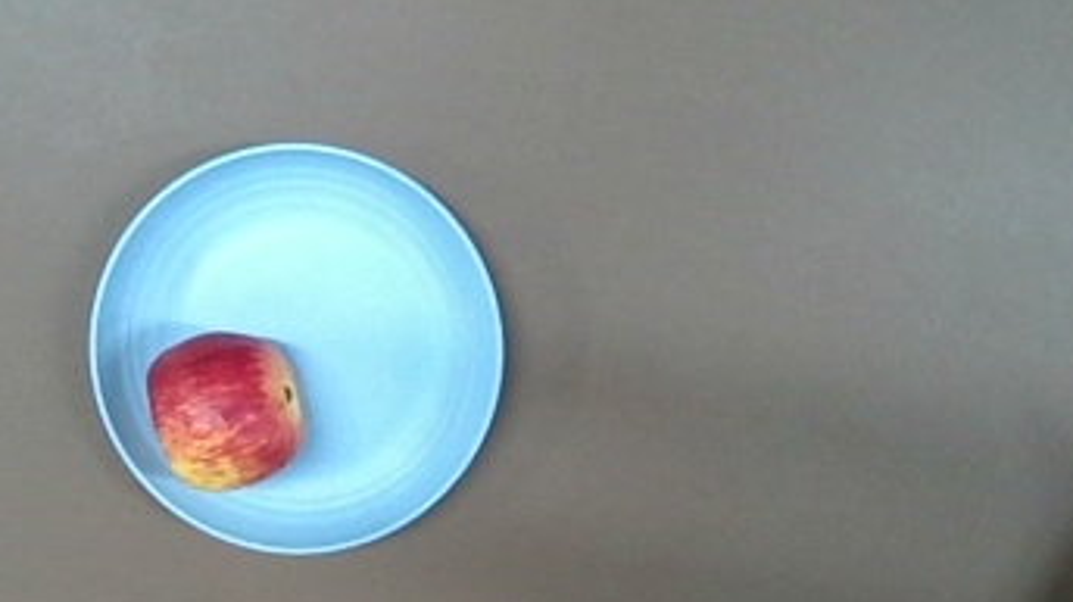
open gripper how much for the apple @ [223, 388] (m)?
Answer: 0.067 meters
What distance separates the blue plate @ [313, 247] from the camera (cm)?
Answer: 59.1 centimeters
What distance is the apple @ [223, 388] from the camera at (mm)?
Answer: 543 millimeters
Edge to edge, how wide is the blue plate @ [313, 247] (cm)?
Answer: 20.0 centimeters
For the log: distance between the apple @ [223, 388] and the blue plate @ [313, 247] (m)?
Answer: 0.093 meters
